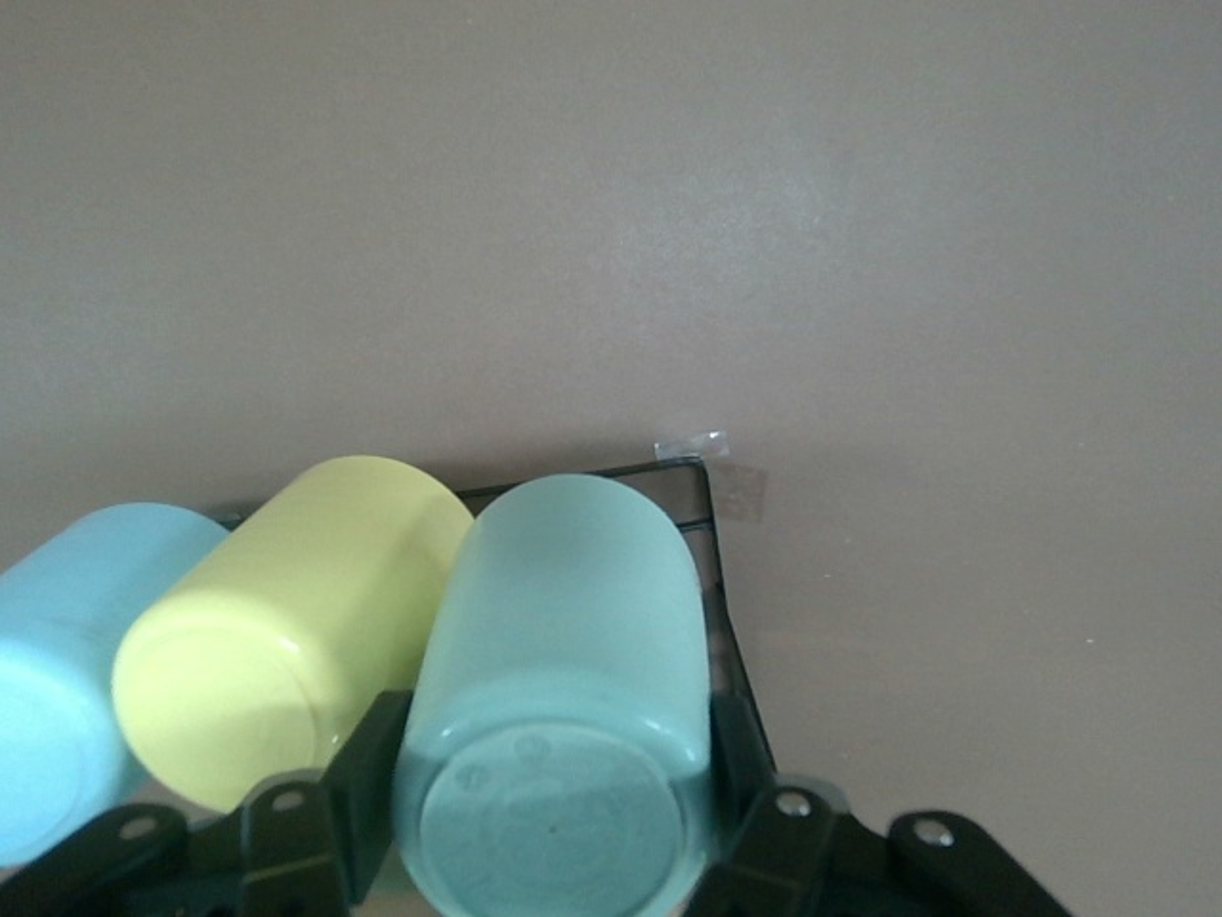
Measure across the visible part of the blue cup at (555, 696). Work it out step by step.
Physical size ≈ 5.4 cm
Edges: (415, 696), (707, 696)
Apparent size = 707 − 415 = 292 px
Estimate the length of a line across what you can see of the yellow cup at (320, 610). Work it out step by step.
Physical size ≈ 9.9 cm
Edges: (147, 768), (450, 493)
Apparent size = √((450 − 147)² + (768 − 493)²) = 409 px
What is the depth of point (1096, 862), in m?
0.339
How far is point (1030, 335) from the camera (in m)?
0.304
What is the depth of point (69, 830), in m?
0.164
